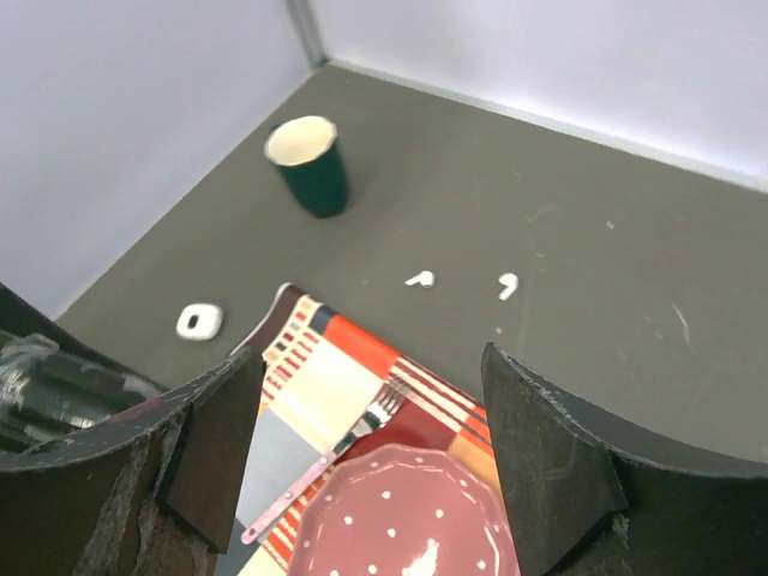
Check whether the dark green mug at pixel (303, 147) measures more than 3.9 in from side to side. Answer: No
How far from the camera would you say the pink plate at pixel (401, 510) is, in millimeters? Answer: It's roughly 420 mm from the lens.
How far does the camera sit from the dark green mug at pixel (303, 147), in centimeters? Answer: Roughly 58.1 cm.
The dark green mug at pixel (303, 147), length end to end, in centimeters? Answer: Roughly 12.4 cm.
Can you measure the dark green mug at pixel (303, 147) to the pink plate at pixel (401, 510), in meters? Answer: About 0.425 m.
